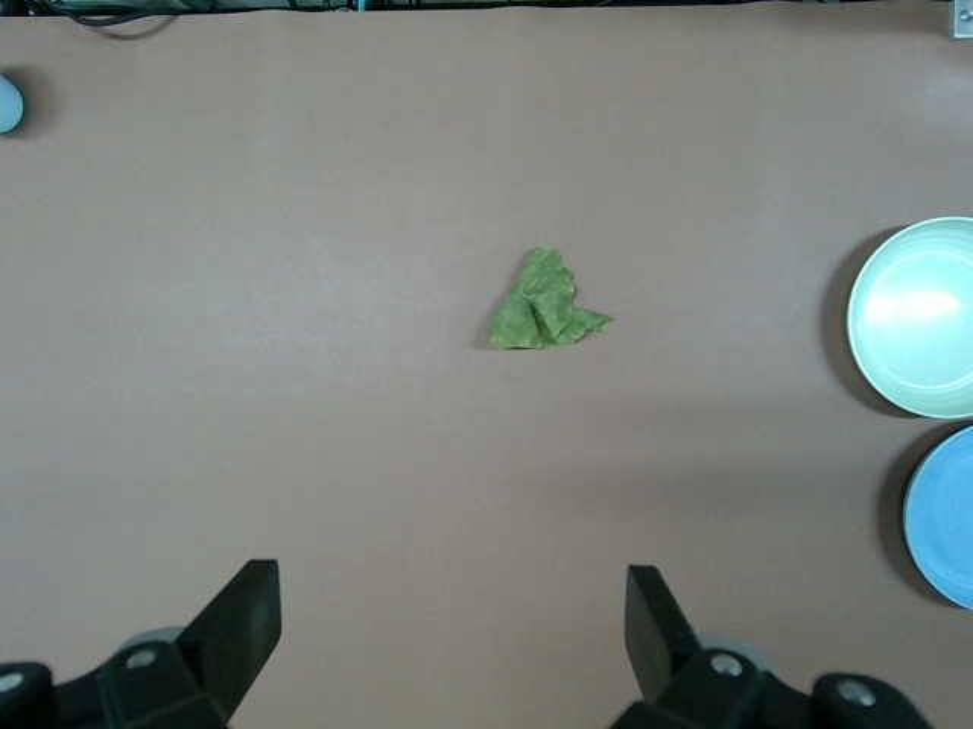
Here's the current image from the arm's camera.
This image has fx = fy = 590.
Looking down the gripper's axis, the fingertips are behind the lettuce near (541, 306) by 43.3 cm.
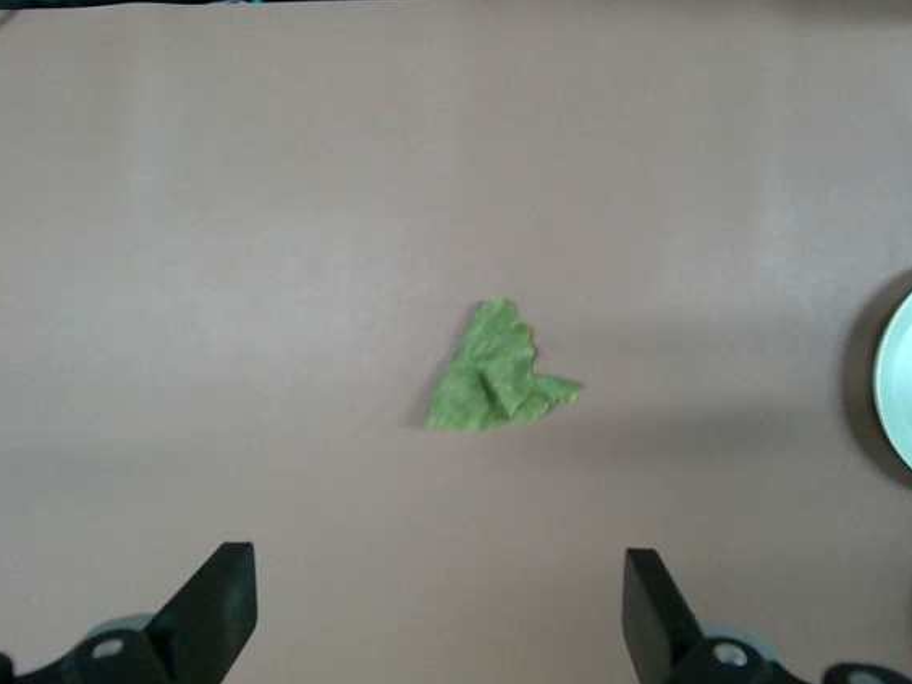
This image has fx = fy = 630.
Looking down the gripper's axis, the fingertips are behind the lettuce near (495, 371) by 33.2 cm.
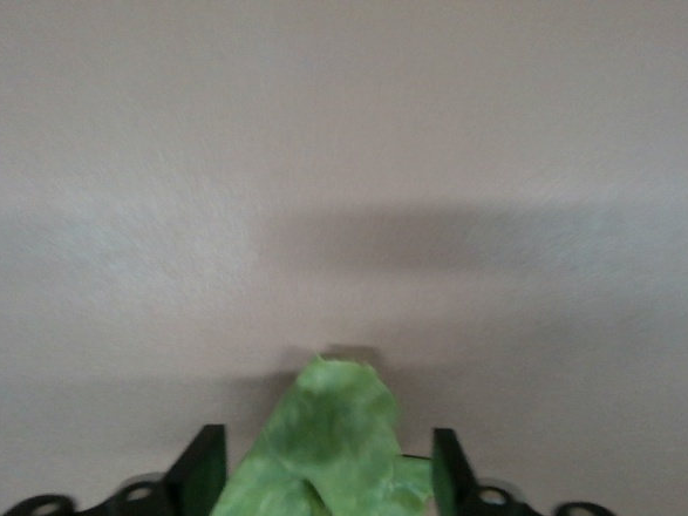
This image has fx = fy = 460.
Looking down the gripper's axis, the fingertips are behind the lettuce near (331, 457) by 1.6 cm.
